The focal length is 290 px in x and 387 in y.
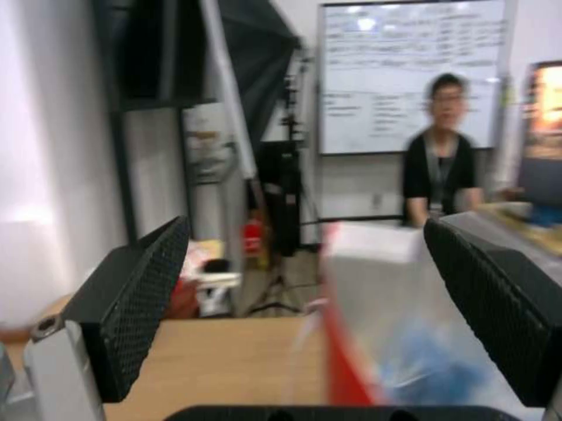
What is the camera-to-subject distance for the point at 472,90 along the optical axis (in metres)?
2.292

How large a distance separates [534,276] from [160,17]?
97.7cm

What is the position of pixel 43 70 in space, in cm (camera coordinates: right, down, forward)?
(-52.9, -23.1, 62.0)

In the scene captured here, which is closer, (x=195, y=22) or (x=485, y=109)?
(x=195, y=22)

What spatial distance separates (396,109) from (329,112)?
0.544m

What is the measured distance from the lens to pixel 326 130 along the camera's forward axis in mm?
2398

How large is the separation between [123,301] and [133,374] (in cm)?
1.8

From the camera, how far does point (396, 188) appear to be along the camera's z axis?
2.558m

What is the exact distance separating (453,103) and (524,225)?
1.994 ft

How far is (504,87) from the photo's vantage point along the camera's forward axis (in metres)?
2.270

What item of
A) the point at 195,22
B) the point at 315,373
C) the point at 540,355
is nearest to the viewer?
the point at 540,355

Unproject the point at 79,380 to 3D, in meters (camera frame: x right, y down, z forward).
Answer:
(-0.044, 0.028, 0.060)

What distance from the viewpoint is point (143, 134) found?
2.991 feet

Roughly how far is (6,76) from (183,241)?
2.438 ft

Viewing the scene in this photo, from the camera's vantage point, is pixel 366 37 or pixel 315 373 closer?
pixel 315 373

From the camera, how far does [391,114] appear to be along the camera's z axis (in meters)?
2.347

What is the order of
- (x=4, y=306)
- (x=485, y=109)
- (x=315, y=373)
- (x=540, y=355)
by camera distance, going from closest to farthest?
(x=540, y=355), (x=315, y=373), (x=4, y=306), (x=485, y=109)

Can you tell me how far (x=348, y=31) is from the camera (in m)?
2.232

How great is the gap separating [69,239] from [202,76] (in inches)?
27.36

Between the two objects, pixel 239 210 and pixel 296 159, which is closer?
pixel 296 159

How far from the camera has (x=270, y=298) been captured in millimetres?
2022

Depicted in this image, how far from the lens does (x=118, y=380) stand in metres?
0.074

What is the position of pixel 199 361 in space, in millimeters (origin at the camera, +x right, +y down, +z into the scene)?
(-180, 245, 608)
